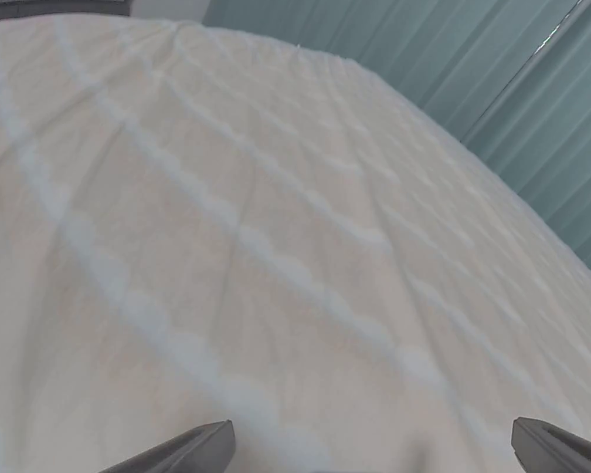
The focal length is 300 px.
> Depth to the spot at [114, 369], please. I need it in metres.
0.098 m
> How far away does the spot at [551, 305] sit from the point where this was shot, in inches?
12.2 in
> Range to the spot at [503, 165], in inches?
41.7 in
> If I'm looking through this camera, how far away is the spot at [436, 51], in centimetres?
107.3 cm
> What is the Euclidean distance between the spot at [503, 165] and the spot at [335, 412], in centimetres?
131.2 cm
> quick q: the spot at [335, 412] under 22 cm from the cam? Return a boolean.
true
